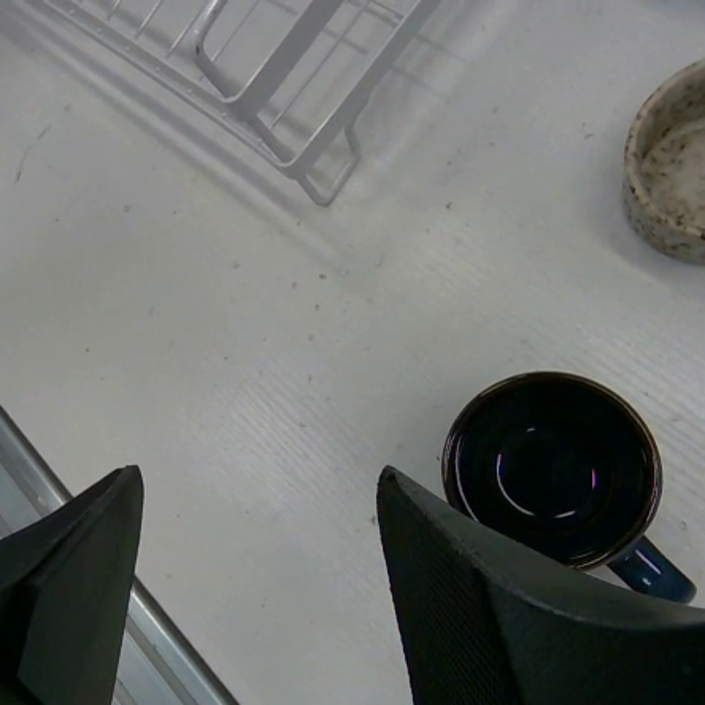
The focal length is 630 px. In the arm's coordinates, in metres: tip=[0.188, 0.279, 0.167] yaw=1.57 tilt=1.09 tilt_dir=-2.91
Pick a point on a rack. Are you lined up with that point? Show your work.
Rack: pixel (289, 99)
Where the gripper would land, going straight down: (397, 480)
Error right in the picture ≈ -0.049 m
Error up in the picture ≈ 0.206 m
Picture right, in the arm's axes = (cos(yaw), sin(yaw)) = (cos(1.57), sin(1.57)) = (0.001, 1.000)
Picture up, in the arm's axes = (-sin(yaw), cos(yaw)) = (-1.000, 0.001)
Move = error right · picture right + error up · picture up = -0.049 · (0.001, 1.000) + 0.206 · (-1.000, 0.001) = (-0.206, -0.049) m
Target = tip + move = (0.188, 0.279) + (-0.206, -0.049) = (-0.018, 0.230) m
Length of the move = √((-0.206)² + (-0.049)²) = 0.212 m
Lined up (within 0.02 m)? 0.212 ≥ 0.02, so no
